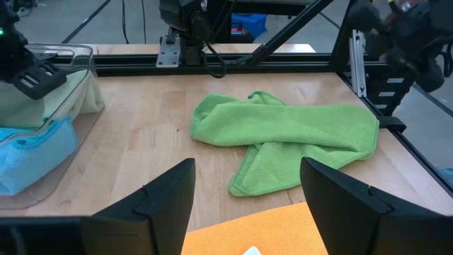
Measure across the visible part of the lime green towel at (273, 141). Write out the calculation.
Physical span ~ 26.8 cm
Edge pixels: (216, 145), (376, 136)
Span in the image = sqrt((376 - 216)**2 + (145 - 136)**2) = 160 px
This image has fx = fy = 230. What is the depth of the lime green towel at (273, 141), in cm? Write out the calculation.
Distance from the camera = focal length * physical span / span in the image = 230 * 26.8 / 160 = 38.5 cm
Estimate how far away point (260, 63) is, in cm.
54.7
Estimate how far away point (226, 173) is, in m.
0.335
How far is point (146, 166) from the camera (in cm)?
33.7
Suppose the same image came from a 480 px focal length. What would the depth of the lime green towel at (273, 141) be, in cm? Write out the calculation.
Distance from the camera = focal length * physical span / span in the image = 480 * 26.8 / 160 = 80.4 cm
